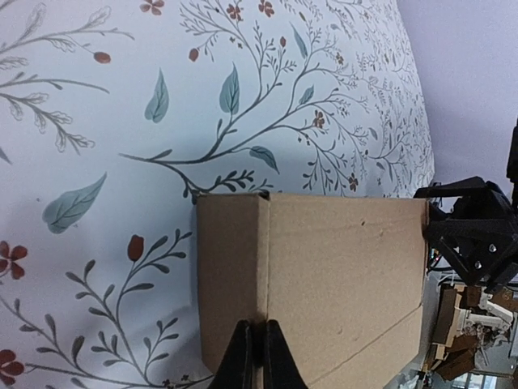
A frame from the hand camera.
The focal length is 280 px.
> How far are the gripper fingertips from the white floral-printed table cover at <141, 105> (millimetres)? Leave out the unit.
106
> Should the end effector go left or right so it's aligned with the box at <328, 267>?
right
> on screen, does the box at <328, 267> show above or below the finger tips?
above
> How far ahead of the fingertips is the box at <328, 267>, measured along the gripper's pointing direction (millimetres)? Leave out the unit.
28
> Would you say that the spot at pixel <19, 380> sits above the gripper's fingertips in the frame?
no
